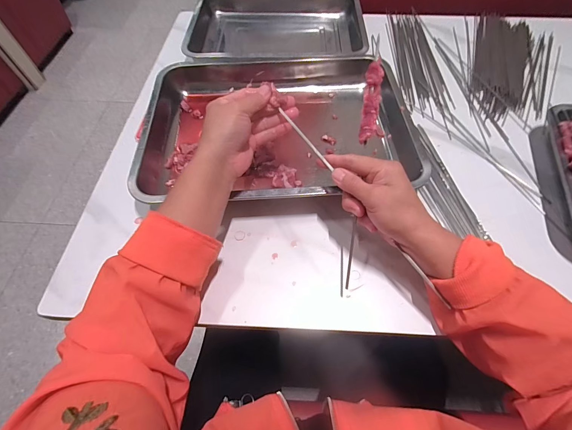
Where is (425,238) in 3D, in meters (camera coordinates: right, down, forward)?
(0.137, 0.023, 0.285)

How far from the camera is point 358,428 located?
242 mm

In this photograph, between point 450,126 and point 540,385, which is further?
point 450,126

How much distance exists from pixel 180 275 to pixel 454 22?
2.601ft

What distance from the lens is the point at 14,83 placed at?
1551 millimetres

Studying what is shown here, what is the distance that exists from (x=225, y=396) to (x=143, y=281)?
317mm

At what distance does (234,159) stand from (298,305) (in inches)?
7.10

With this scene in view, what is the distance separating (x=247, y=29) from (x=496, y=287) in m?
0.685

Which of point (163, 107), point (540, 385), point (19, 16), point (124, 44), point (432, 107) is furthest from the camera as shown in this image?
point (124, 44)

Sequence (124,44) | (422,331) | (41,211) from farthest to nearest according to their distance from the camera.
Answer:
(124,44) → (41,211) → (422,331)

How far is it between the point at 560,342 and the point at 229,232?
0.346m

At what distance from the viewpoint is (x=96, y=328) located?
249mm

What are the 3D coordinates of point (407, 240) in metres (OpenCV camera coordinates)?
(0.122, 0.026, 0.292)

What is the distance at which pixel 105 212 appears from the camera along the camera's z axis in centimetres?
40.0

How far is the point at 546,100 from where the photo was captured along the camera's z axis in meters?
0.515

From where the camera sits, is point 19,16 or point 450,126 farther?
point 19,16

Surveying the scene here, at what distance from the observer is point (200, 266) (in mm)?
302

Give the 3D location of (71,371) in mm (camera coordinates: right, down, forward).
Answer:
(-166, 121, 226)

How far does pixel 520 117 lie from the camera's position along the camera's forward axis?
0.501 meters

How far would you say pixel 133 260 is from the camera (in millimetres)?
273

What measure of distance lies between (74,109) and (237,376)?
5.594 ft

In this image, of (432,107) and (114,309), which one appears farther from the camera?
(432,107)

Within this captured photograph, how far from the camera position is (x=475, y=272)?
0.897 feet
